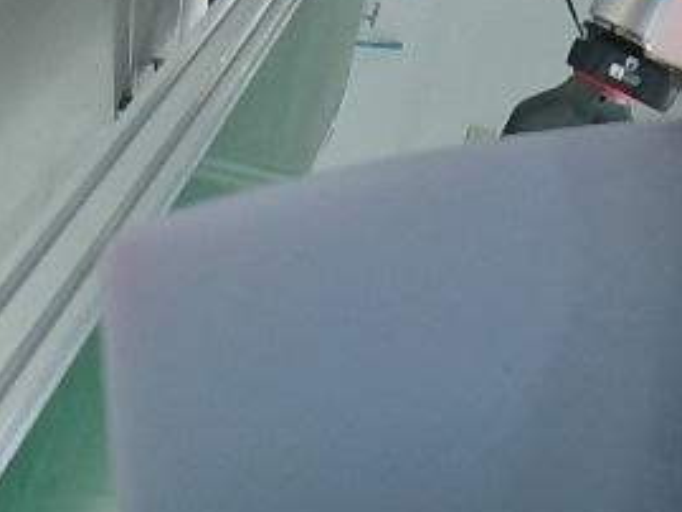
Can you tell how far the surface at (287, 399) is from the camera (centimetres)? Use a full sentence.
From where the picture was taken, the surface at (287, 399) is about 10.4 centimetres away.
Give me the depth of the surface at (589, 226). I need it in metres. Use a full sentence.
The surface at (589, 226) appears at a camera distance of 0.106 metres.
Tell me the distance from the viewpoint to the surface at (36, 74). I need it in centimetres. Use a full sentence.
Along the camera's viewing axis, the surface at (36, 74) is 95.1 centimetres out.
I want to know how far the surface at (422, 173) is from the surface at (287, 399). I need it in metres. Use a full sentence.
The vector from the surface at (422, 173) to the surface at (287, 399) has a length of 0.025 metres.
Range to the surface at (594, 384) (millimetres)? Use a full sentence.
The depth of the surface at (594, 384) is 101 millimetres.
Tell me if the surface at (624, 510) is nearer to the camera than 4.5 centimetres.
Nope
